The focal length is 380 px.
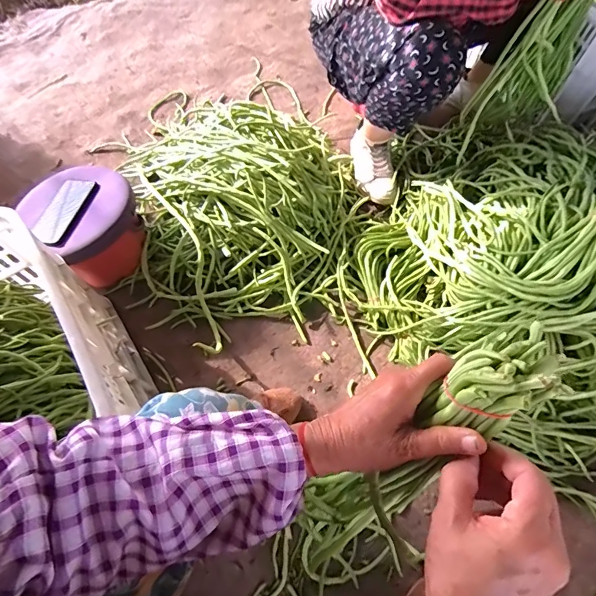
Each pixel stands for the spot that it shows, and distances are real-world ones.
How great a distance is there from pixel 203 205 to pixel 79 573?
72.5 centimetres

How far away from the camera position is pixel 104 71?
45.03 inches

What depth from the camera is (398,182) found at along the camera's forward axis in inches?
37.24

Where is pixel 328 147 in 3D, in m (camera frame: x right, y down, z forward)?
(0.079, -0.395, 1.002)

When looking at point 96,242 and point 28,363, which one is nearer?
point 28,363

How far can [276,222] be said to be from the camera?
0.829 meters

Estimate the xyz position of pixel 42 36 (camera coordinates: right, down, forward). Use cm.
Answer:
(-78.9, -80.5, 117.1)

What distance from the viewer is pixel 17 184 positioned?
39.79 inches

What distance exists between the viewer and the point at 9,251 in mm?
635

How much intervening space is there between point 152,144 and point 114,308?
1.567 feet

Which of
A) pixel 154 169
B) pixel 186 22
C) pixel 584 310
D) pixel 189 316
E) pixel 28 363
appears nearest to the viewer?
pixel 28 363

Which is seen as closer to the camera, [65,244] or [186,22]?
[65,244]

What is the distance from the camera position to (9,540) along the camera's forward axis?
219mm

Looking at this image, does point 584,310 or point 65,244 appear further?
point 65,244

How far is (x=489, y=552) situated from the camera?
0.228m

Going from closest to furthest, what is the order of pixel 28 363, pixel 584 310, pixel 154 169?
pixel 28 363
pixel 584 310
pixel 154 169

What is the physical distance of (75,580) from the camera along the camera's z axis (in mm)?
248

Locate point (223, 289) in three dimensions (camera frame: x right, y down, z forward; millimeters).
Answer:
(-166, -19, 851)

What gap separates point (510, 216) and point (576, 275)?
165 mm

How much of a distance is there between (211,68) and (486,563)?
4.284ft

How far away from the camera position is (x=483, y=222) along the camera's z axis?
74.6 centimetres

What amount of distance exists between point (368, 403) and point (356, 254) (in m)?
0.575

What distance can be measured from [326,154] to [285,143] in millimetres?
123
